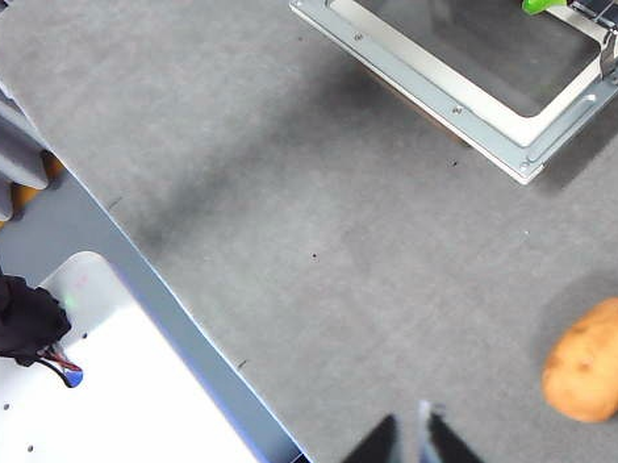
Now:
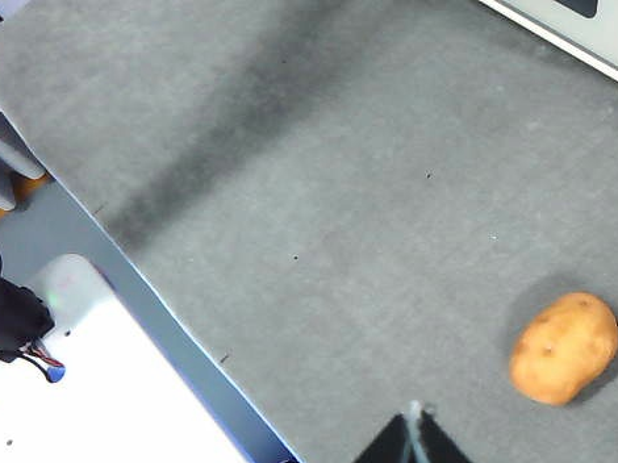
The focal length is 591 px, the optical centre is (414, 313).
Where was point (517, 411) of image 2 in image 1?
[550, 424]
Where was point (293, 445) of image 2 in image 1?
[314, 457]
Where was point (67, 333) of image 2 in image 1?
[85, 335]
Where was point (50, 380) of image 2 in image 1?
[68, 385]
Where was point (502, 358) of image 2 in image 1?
[535, 367]
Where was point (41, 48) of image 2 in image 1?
[51, 31]
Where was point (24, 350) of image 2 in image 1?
[41, 354]
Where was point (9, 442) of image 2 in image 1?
[30, 448]
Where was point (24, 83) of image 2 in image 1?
[35, 69]
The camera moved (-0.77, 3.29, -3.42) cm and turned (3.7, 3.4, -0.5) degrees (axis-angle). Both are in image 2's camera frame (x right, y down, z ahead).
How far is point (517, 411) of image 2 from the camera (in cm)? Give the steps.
Match in image 1: (550, 424)
Lens distortion: small
Without the rotation = (550, 424) rotated by (-3.7, -3.4, 0.5) degrees = (514, 464)
Shift in y = 464 − 411 = 53 px
Pixels from centre = 464 − 313 = 151 px
Depth = (focal length × move down − pixels from centre × move ahead) ÷ shift = (591 × 3.29 − 151 × (-3.42)) ÷ 53 = (1944.39 − (-516.42)) ÷ 53 = 2460.81 ÷ 53 = 46.4 cm
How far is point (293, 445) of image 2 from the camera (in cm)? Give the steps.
Match in image 1: (314, 457)
Lens distortion: small
Without the rotation = (314, 457) rotated by (-3.7, -3.4, 0.5) degrees = (274, 499)
Shift in y = 499 − 445 = 54 px
Pixels from centre = 499 − 313 = 186 px
Depth = (focal length × move down − pixels from centre × move ahead) ÷ shift = (591 × 3.29 − 186 × (-3.42)) ÷ 54 = (1944.39 − (-636.12)) ÷ 54 = 2580.51 ÷ 54 = 47.8 cm
